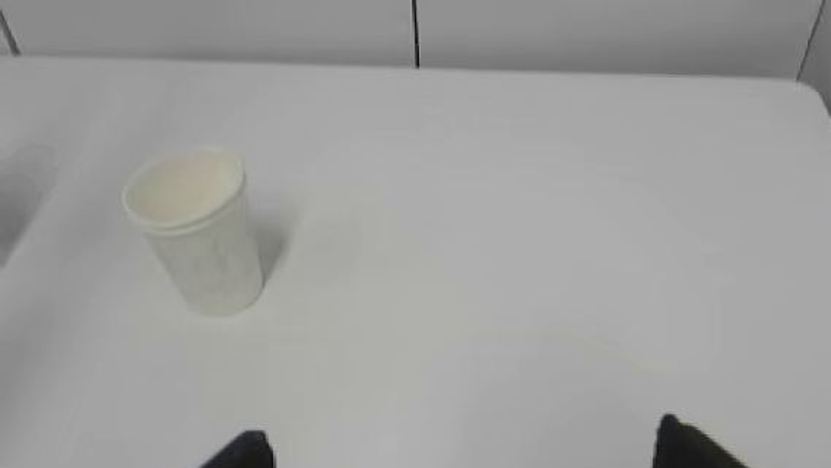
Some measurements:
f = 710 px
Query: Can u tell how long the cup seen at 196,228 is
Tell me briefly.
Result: I make the cup seen at 196,228 about 0.108 m.
